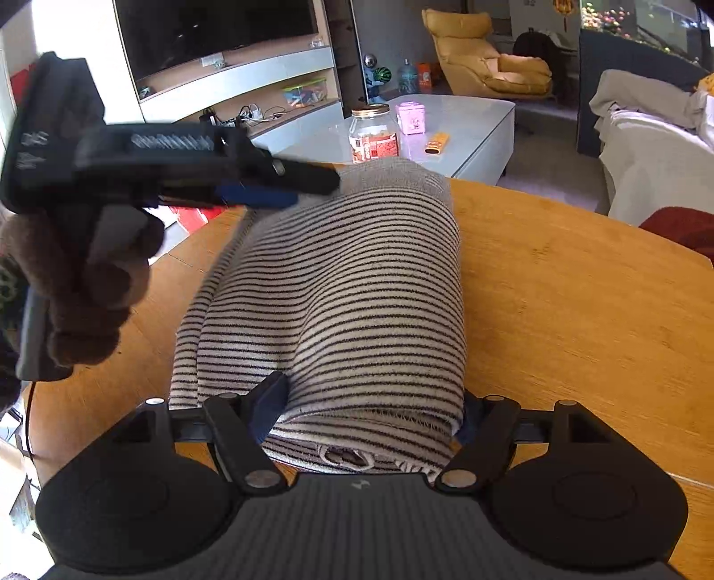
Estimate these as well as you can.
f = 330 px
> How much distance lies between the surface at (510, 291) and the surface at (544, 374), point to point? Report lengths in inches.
They're about 2.8in apart.
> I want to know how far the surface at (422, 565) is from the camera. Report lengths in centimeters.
I'd say 3.8cm.
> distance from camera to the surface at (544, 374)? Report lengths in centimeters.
Around 17.5cm.
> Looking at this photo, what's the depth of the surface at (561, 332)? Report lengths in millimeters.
I'd say 194mm.
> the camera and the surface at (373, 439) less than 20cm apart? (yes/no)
Yes.
